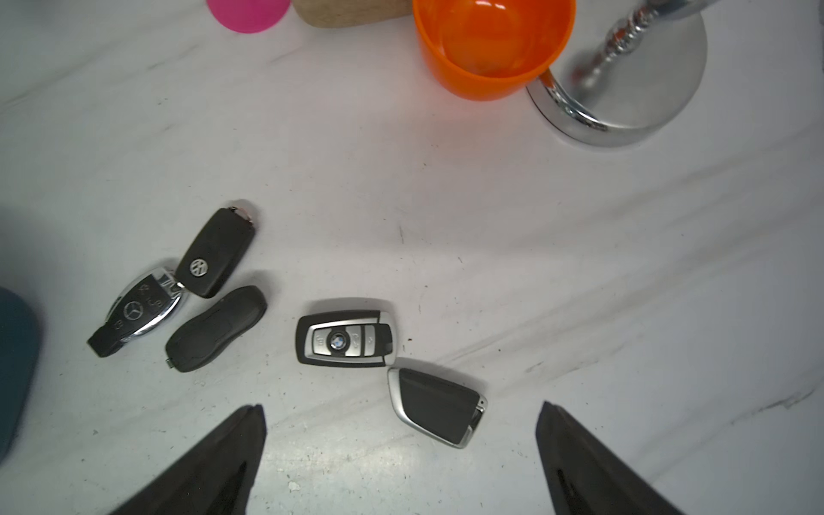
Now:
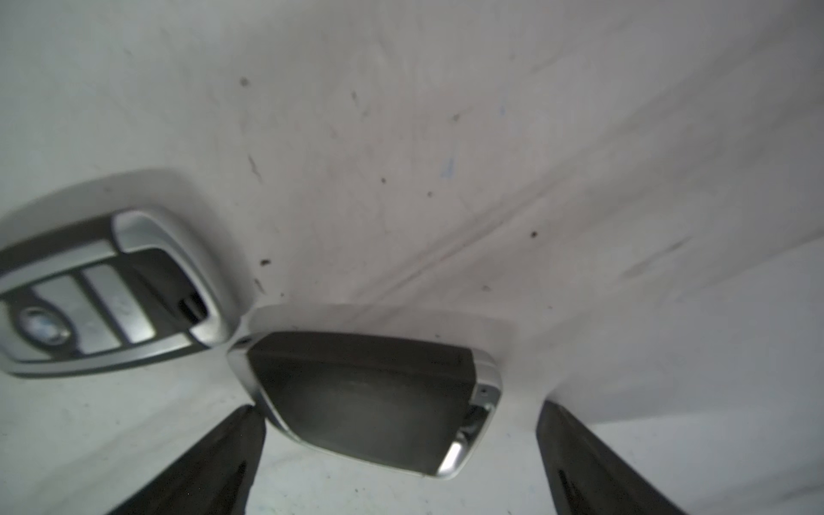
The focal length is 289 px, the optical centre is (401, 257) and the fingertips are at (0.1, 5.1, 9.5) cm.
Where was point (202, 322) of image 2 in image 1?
[389, 354]
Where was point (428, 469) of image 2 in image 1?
[455, 442]
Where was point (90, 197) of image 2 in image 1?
[359, 302]
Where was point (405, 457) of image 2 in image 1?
[446, 436]
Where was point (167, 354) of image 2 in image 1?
[371, 363]
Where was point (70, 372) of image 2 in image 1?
[331, 362]
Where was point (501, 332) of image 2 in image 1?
[487, 387]
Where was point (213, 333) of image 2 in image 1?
[390, 360]
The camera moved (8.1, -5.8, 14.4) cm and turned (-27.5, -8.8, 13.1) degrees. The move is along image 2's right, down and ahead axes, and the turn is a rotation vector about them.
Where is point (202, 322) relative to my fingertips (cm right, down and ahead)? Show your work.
Same point in image 1: (389, 354)
Lens distortion: small
Without the rotation = (389, 354) rotated by (27.5, 8.8, -13.1) degrees = (439, 208)
Shift in x = 439 - 202 = 237 px
Pixels from centre = 439 - 401 = 38 px
Depth = (focal length * move right - pixels from centre * move ahead) / shift = (289 * 8.1 - 38 * 14.4) / 237 = (2340.9 - 547.2) / 237 = 1793.7 / 237 = 7.6 cm
Right of the camera = (x - centre x) * depth / focal length = (202 - 401) * 7.6 / 289 = -5.2 cm
Down from the camera = (y - centre y) * depth / focal length = (322 - 257) * 7.6 / 289 = 1.7 cm
From the fingertips = (right, down, depth) - fingertips = (-5.2, 1.7, 7.6) - (0.1, 5.1, 9.5) = (-5.3, -3.4, -1.9) cm
Between the fingers? no
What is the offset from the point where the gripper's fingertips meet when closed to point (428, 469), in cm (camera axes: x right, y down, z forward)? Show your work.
Same point in image 1: (455, 442)
Lens distortion: small
Without the rotation = (455, 442) rotated by (27.5, 8.8, -13.1) degrees = (513, 269)
Shift in y = 269 - 469 = -200 px
Pixels from centre = 269 - 257 = 12 px
Depth = (focal length * move down - pixels from centre * move ahead) / shift = (289 * (-5.8) - 12 * 14.4) / (-200) = (-1676.2 - 172.8) / (-200) = -1849 / (-200) = 9.2 cm
Right of the camera ≈ 0.9 cm
Down from the camera ≈ 6.3 cm
From the fingertips = (right, down, depth) - fingertips = (0.9, 6.3, 9.2) - (0.1, 5.1, 9.5) = (0.8, 1.2, -0.3) cm
Between the fingers? maybe
